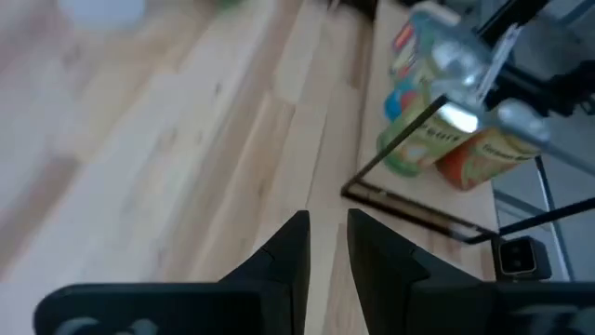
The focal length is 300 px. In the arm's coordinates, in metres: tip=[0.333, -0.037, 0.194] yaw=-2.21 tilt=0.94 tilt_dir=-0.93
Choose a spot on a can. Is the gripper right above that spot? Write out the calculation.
Can: at (451, 126)
Going straight down, the gripper lands at: (228, 298)
Error right in the image ≈ 0.161 m
Error up in the image ≈ 0.137 m
Image right, in the arm's axes = (cos(yaw), sin(yaw)) = (cos(-2.21), sin(-2.21)) = (-0.597, -0.803)
Image up, in the arm's axes = (-sin(yaw), cos(yaw)) = (0.803, -0.597)
Move = error right × image right + error up × image up = 0.161 × (-0.597, -0.803) + 0.137 × (0.803, -0.597) = (0.014, -0.211) m
New position = tip + move = (0.333, -0.037) + (0.014, -0.211) = (0.347, -0.248) m
Length of the move = √(0.014² + (-0.211)²) = 0.211 m
Lined up (within 0.02 m)? 0.211 ≥ 0.02, so no
